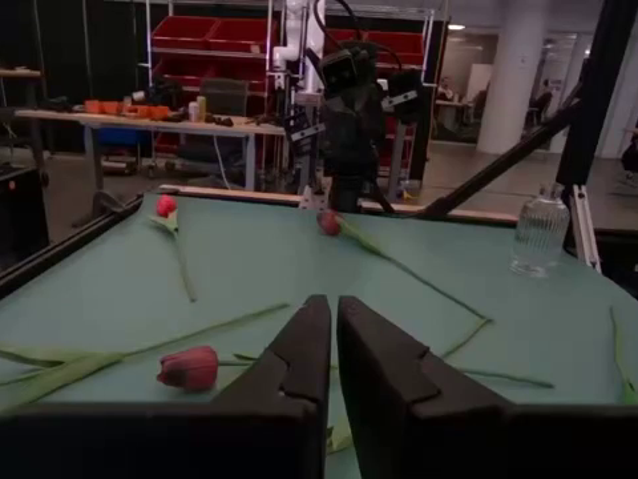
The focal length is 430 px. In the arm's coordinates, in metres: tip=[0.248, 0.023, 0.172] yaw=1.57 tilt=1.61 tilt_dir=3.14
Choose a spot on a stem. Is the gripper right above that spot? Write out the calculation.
Stem: pixel (538, 383)
Spot straight below the gripper: below the image
Error right in the image ≈ 0.214 m
Error up in the image ≈ 0.223 m
Image right, in the arm's axes = (cos(yaw), sin(yaw)) = (cos(1.57), sin(1.57)) = (0.001, 1.000)
Image up, in the arm's axes = (-sin(yaw), cos(yaw)) = (-1.000, 0.001)
Move = error right * image right + error up * image up = 0.214 * (0.001, 1.000) + 0.223 * (-1.000, 0.001) = (-0.223, 0.214) m
New position = tip + move = (0.248, 0.023) + (-0.223, 0.214) = (0.025, 0.237) m
Length of the move = sqrt((-0.223)^2 + 0.214^2) = 0.309 m
Lined up (within 0.02 m)? 0.309 >= 0.02, so no
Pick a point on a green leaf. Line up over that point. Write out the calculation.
Green leaf: pixel (36, 357)
Spot straight below the gripper: below the image
Error right in the image ≈ -0.213 m
Error up in the image ≈ 0.204 m
Image right, in the arm's axes = (cos(yaw), sin(yaw)) = (cos(1.57), sin(1.57)) = (0.001, 1.000)
Image up, in the arm's axes = (-sin(yaw), cos(yaw)) = (-1.000, 0.001)
Move = error right * image right + error up * image up = -0.213 * (0.001, 1.000) + 0.204 * (-1.000, 0.001) = (-0.204, -0.213) m
New position = tip + move = (0.248, 0.023) + (-0.204, -0.213) = (0.044, -0.190) m
Length of the move = sqrt((-0.204)^2 + (-0.213)^2) = 0.295 m
Lined up to begin with (within 0.02 m)? 0.295 >= 0.02, so no
